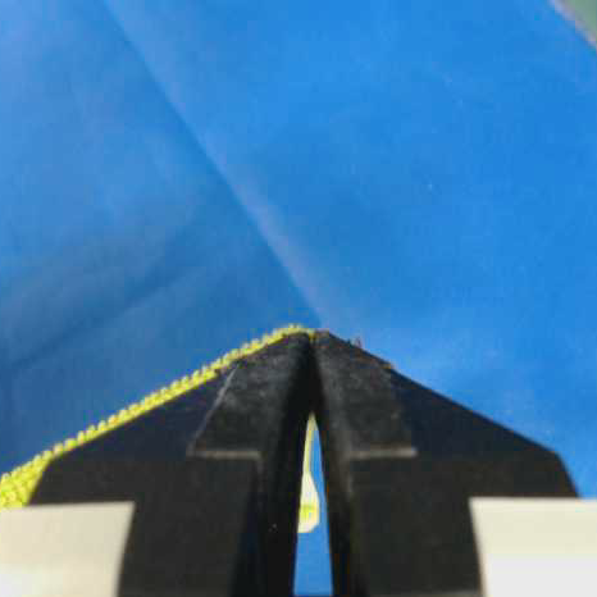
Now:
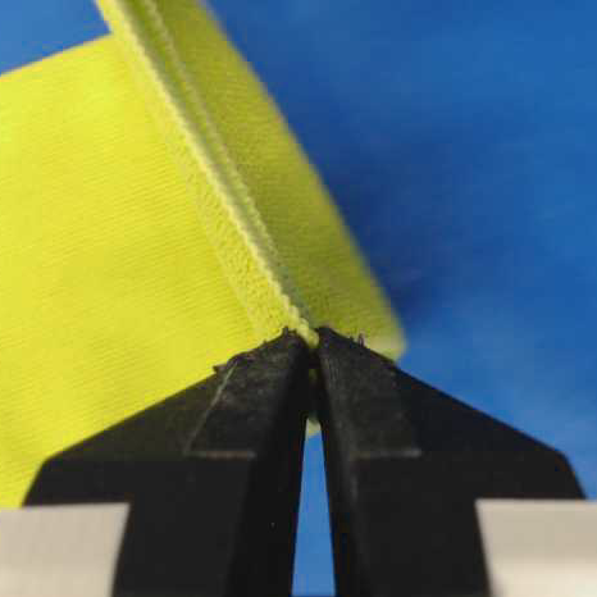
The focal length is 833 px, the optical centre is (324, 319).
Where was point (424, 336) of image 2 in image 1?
[220, 307]
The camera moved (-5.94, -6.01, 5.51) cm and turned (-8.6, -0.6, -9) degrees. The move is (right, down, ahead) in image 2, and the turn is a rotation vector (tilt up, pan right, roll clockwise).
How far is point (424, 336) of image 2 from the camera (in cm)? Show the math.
In image 1: (220, 307)
Lens distortion: small
With the camera's turn undone = (220, 307) rotated by (8.6, 0.6, 9) degrees = (240, 166)
Disparity in x = 240 − 424 = -184 px
Pixels from centre = 240 − 324 = -84 px
Depth = (focal length × move right − pixels from centre × move ahead) ÷ disparity = (833 × (-5.94) − (-84) × 5.51) ÷ (-184) = (-4948.02 − (-462.84)) ÷ (-184) = -4485.18 ÷ (-184) = 24.4 cm
